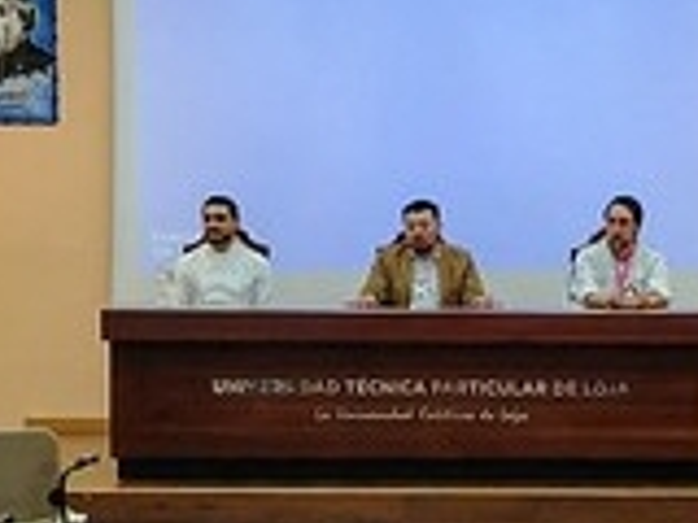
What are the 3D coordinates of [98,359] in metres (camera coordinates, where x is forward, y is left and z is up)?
(9.74, 1.36, -0.54)

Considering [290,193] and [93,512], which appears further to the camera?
[290,193]

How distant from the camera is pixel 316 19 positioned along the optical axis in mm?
9505

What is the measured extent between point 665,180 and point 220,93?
2432 mm

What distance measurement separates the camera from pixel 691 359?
7462 mm

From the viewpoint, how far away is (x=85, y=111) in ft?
31.9

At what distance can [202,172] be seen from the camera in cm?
958

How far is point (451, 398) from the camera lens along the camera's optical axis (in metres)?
7.51

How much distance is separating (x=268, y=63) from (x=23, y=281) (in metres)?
1.80

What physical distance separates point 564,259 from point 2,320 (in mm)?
3088

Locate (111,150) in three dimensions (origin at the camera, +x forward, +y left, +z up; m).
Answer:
(9.68, 1.28, 0.60)

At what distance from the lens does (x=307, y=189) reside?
31.2 ft

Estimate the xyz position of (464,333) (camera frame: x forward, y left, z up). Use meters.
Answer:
(7.44, -0.49, -0.30)

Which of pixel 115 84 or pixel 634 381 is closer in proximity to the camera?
pixel 634 381

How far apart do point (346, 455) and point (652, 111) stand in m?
3.00

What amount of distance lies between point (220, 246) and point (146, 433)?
1210 millimetres

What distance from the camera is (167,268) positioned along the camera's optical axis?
892 centimetres

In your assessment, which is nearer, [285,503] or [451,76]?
[285,503]

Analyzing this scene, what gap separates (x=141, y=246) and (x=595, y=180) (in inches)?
97.0

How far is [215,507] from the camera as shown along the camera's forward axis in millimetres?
7281

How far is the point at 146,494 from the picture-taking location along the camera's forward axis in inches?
289
